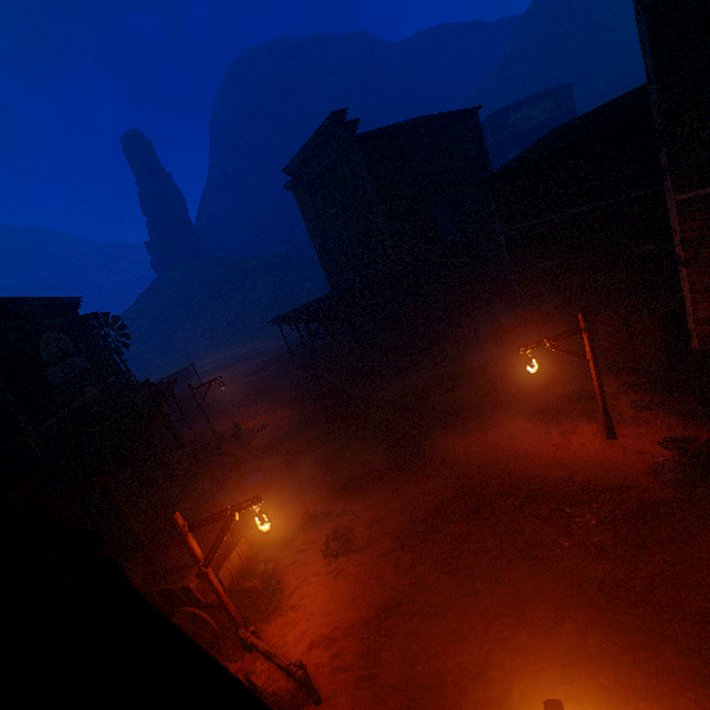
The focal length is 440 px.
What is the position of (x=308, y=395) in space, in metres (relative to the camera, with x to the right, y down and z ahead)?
(-2.60, 2.33, 24.89)

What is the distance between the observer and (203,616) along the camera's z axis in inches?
352

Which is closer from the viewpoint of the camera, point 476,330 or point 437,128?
point 476,330

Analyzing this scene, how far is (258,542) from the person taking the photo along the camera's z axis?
1203cm

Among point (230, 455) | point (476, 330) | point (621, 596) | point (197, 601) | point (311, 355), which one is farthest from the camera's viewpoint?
point (311, 355)

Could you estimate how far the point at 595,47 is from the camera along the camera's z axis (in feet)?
235

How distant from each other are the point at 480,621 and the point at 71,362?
16.9 metres

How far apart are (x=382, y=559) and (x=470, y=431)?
220 inches

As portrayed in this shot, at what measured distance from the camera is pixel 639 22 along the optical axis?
9.55 meters

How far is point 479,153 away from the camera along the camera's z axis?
25437 millimetres

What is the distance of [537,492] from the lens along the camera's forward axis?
10.1 meters

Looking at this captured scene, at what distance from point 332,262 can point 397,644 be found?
26.2m

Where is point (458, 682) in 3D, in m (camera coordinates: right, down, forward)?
(1.60, 5.09, 6.62)

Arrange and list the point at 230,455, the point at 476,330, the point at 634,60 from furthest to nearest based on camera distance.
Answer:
the point at 634,60
the point at 476,330
the point at 230,455

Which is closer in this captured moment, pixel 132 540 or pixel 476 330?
pixel 132 540

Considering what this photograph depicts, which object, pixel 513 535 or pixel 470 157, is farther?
pixel 470 157

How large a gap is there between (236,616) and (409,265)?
62.5 ft

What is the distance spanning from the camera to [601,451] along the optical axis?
10664 millimetres

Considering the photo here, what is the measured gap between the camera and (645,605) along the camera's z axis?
6.67m

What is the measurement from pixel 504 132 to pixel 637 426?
166 ft

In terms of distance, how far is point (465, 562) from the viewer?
29.2 ft

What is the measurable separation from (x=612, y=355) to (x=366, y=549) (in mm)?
10157

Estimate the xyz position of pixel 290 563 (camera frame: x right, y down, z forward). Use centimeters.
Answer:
(-163, 530, 1105)
